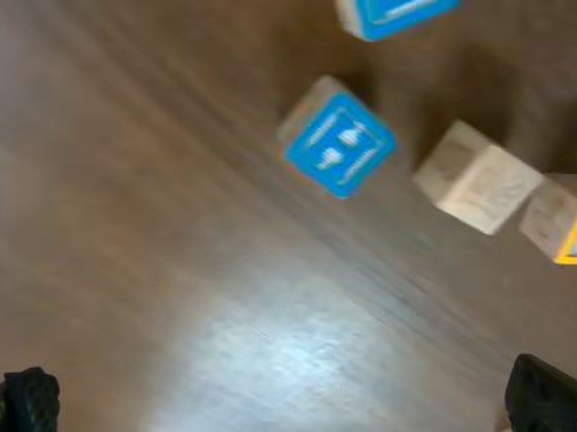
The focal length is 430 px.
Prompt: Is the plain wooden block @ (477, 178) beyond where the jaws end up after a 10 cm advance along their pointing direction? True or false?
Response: False

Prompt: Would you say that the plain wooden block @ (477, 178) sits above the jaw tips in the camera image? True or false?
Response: True

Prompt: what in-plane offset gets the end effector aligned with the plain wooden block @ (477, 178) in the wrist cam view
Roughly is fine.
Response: 8 cm right and 2 cm up

